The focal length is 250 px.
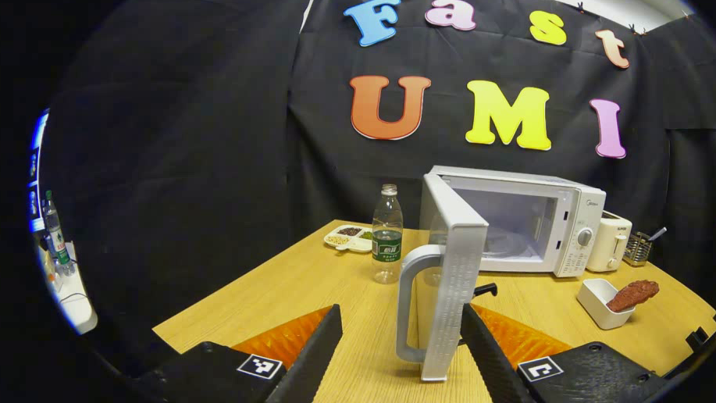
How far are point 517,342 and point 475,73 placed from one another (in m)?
0.983

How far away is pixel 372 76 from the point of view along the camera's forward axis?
2.768 ft

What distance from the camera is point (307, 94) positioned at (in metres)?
0.891

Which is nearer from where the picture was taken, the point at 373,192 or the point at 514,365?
the point at 514,365

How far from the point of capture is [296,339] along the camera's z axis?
0.335 ft

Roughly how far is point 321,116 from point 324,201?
14.46 inches

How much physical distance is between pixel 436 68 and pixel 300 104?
547 mm

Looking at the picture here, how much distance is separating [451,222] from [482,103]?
837 mm

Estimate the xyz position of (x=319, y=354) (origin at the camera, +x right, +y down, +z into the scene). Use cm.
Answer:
(-2.3, 8.4, 10.1)

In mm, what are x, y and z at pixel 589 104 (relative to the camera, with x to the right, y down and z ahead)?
(879, -451, 585)

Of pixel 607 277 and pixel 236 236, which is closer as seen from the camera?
pixel 607 277

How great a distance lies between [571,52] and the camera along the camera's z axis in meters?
0.572

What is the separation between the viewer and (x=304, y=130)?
915mm

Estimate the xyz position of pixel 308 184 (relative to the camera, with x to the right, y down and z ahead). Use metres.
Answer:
(-0.195, -0.072, 0.950)

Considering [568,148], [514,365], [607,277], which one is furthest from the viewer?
[568,148]

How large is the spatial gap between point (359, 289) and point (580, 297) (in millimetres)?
438

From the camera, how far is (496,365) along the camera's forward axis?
0.070 meters

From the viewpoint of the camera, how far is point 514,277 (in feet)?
1.419

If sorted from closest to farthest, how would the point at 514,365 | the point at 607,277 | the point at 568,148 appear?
the point at 514,365, the point at 607,277, the point at 568,148

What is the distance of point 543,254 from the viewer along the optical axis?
0.420m

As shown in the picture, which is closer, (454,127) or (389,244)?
(389,244)

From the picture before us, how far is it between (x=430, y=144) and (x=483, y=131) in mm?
205

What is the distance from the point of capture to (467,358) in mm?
242
